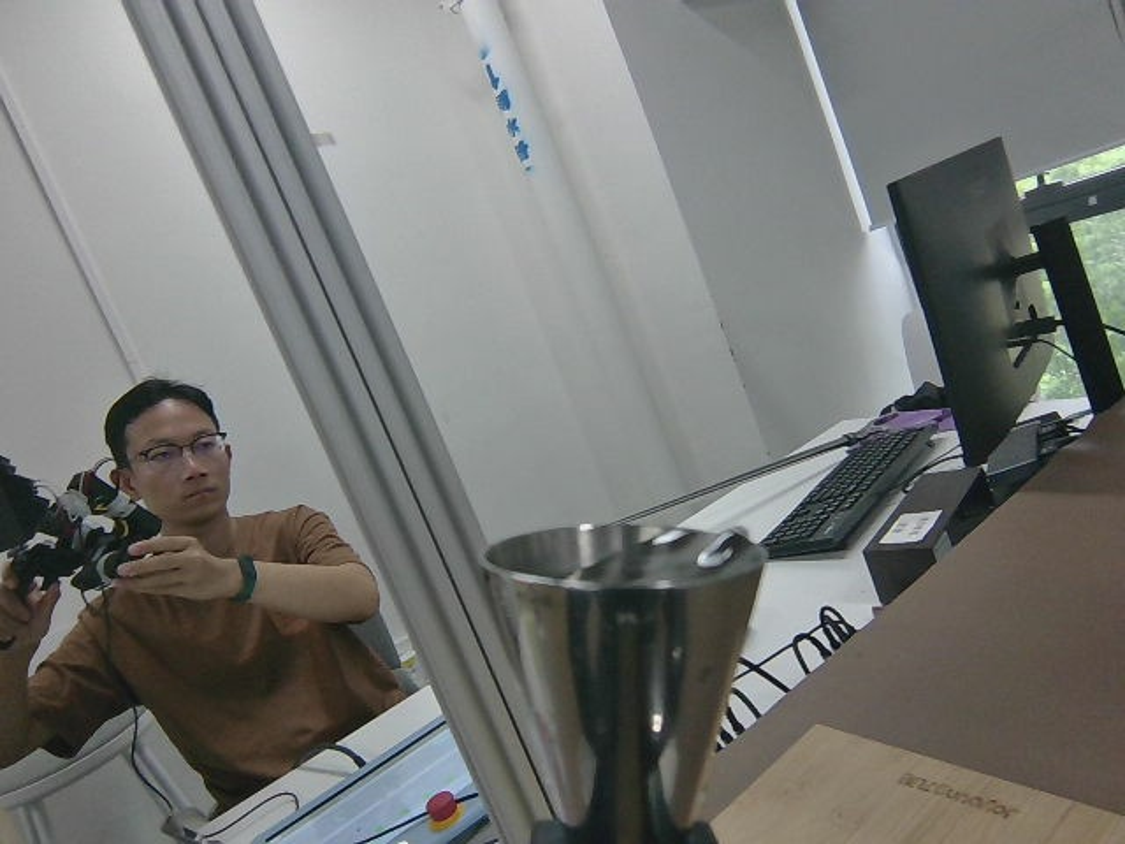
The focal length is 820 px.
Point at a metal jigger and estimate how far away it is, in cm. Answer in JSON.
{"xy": [623, 616], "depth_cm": 11.3}
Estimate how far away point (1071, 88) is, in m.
2.269
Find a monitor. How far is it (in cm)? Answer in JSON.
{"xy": [971, 255], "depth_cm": 95.1}
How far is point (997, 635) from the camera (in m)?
0.625
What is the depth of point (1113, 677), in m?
0.531
